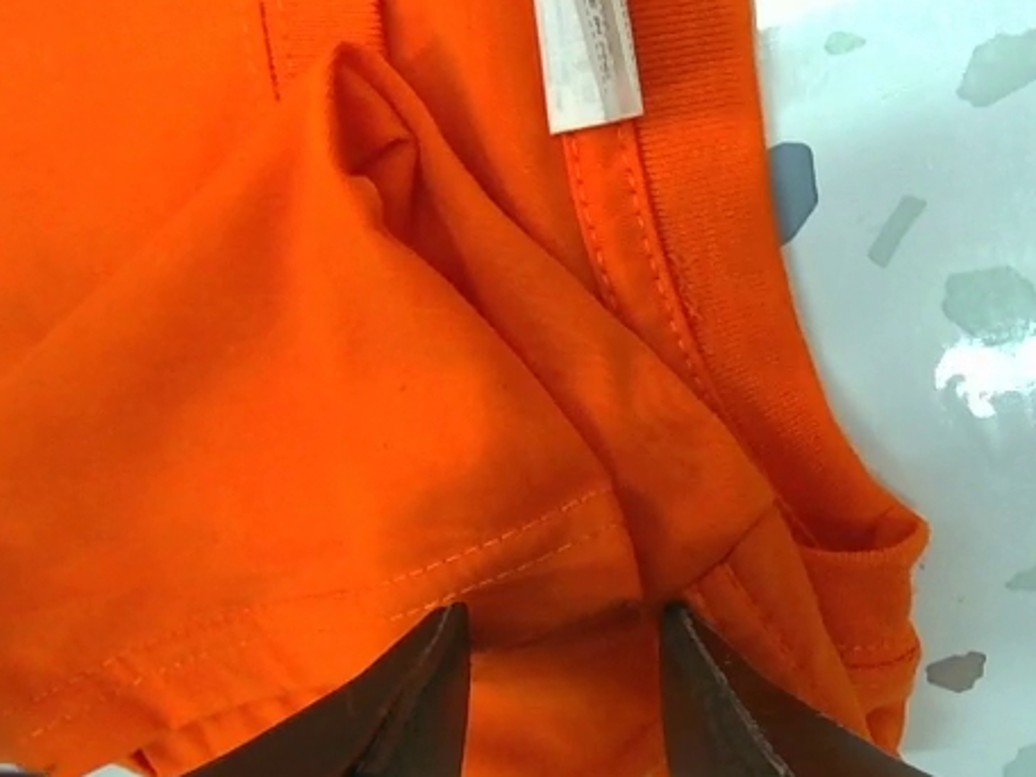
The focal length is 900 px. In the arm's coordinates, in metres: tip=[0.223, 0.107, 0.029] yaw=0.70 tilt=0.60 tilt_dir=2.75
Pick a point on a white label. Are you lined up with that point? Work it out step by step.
White label: pixel (585, 30)
Spot straight below the gripper: (562, 629)
Offset right in the picture ≈ 0.004 m
Offset up in the picture ≈ 0.090 m
Picture right, in the arm's axes = (cos(yaw), sin(yaw)) = (cos(0.70), sin(0.70)) = (0.765, 0.644)
Picture up, in the arm's axes = (-sin(yaw), cos(yaw)) = (-0.644, 0.765)
Move = offset right × picture right + offset up × picture up = 0.004 × (0.765, 0.644) + 0.090 × (-0.644, 0.765) = (-0.055, 0.071) m
New position = tip + move = (0.223, 0.107) + (-0.055, 0.071) = (0.168, 0.178) m
Distance to move = √((-0.055)² + 0.071²) = 0.090 m
Lined up (within 0.02 m)? 0.090 ≥ 0.02, so no
